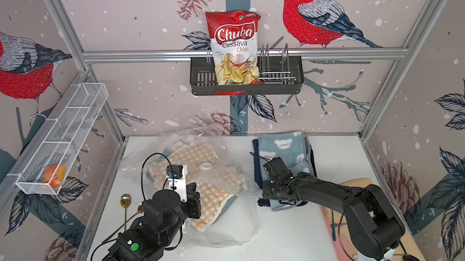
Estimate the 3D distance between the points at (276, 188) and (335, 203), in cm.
25.1
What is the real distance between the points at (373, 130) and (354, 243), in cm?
84.9
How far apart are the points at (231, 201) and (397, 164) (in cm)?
69.7
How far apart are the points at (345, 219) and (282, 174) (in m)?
0.271
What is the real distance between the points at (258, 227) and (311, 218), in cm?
21.3
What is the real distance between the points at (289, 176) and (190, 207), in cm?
32.9
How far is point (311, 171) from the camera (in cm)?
98.4
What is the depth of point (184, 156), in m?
1.054
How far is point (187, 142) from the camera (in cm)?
112.2
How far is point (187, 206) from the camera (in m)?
0.630
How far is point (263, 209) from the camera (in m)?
0.982
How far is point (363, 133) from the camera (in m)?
1.250
